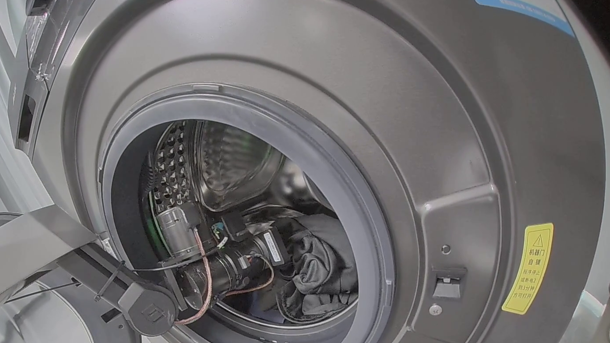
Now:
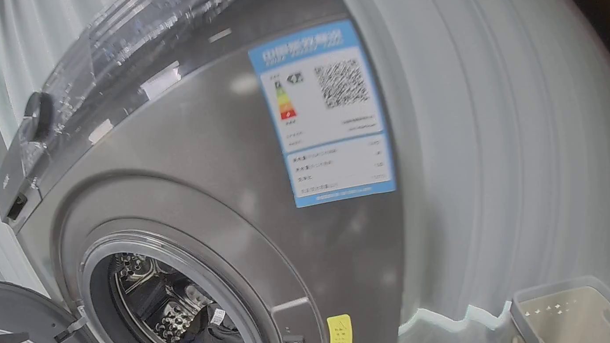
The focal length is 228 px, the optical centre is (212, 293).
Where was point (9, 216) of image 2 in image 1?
[20, 137]
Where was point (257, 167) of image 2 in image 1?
out of view
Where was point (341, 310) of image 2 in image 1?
[543, 214]
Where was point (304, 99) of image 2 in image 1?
out of view
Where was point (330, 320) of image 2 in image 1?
[529, 232]
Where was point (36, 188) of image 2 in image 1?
[43, 79]
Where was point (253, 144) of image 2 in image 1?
out of view
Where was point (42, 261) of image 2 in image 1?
[59, 185]
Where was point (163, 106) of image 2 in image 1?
out of view
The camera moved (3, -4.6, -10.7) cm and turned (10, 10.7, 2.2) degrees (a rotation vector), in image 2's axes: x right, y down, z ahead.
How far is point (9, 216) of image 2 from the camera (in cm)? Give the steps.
Same point in image 1: (20, 137)
Lens distortion: too large to triangulate
Estimated depth ≈ 33.2 cm
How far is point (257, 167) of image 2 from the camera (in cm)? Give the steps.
Same point in image 1: out of view, so can't triangulate
Estimated depth ≈ 14.4 cm
